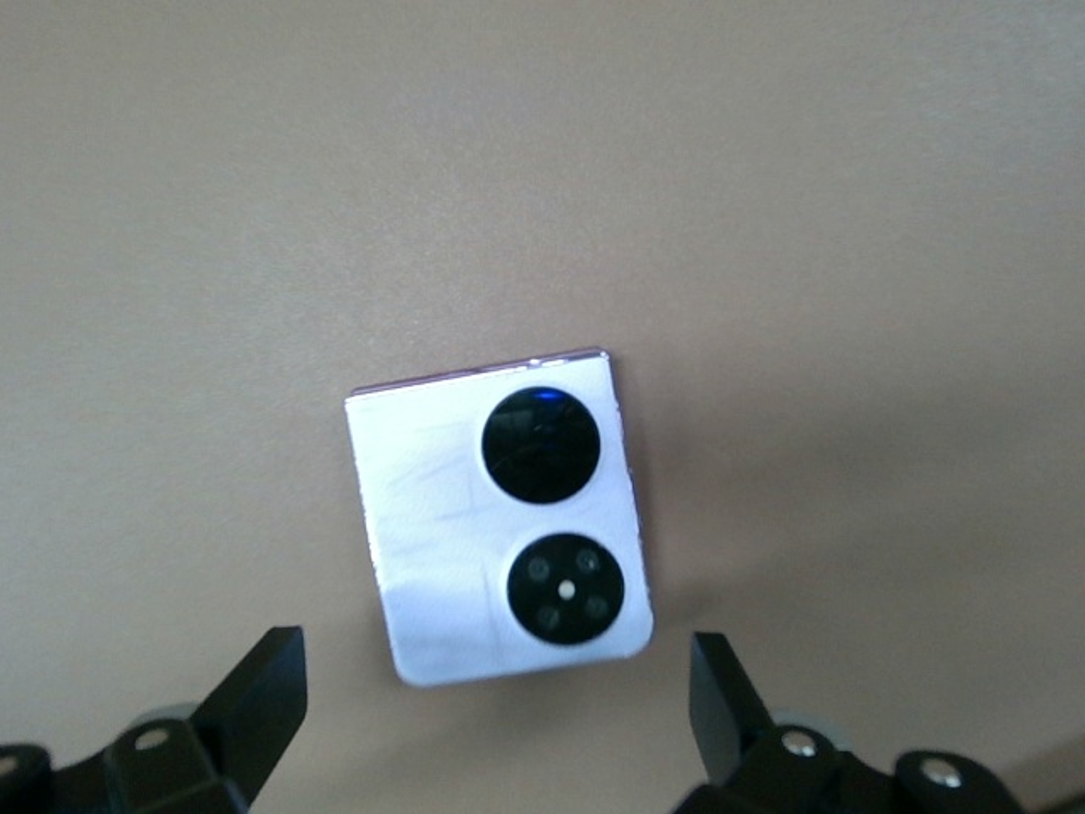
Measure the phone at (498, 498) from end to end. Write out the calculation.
Real size ≈ 8.3 cm
Opposite edges: (476, 372), (528, 669)
Size in the image = √((528 − 476)² + (669 − 372)²) = 302 px
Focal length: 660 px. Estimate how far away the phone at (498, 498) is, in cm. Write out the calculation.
Distance = focal length × real size ÷ size in the image = 660 × 8.3 ÷ 302 = 18.1 cm
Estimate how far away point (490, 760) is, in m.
0.199
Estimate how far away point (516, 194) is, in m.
0.191
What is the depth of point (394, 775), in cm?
20.0
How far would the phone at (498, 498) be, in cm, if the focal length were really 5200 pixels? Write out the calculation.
Distance = focal length × real size ÷ size in the image = 5200 × 8.3 ÷ 302 = 142.9 cm
